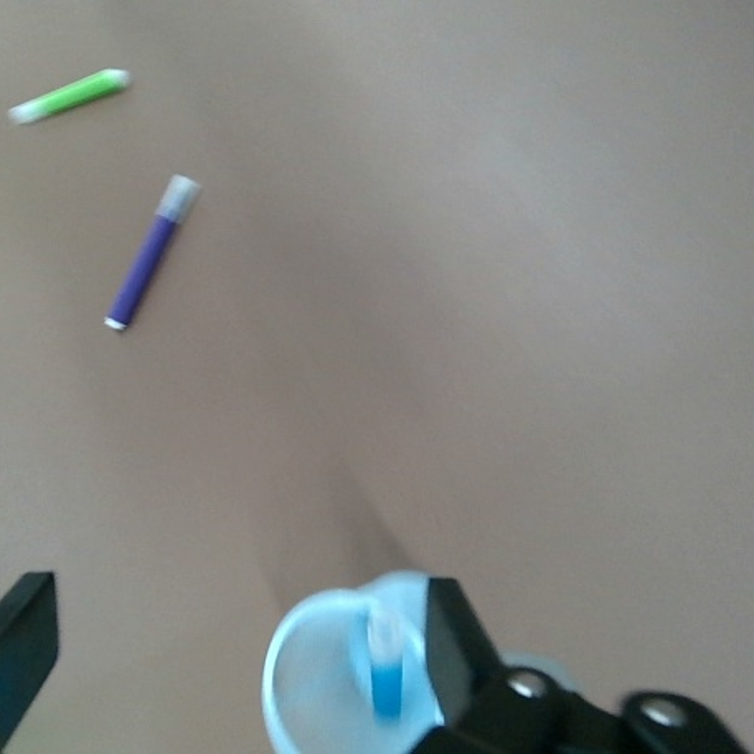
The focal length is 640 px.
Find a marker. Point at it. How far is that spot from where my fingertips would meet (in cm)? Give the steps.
Where the fingertips would meet: at (247, 593), depth ≈ 16.4 cm
Marker: at (180, 193), depth ≈ 50.1 cm
Ahead = object depth - fingertip depth = 50.1 - 16.4 = 33.7 cm
Right of the fingertips ≈ -7.5 cm
Down from the fingertips ≈ -19.1 cm
Distance = √(ahead² + right² + down²) = √(33.7² + (-7.5)² + (-19.1)²) = 39.5 cm
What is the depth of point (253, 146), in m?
0.477
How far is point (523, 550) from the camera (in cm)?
34.8
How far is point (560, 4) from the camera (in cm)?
38.0
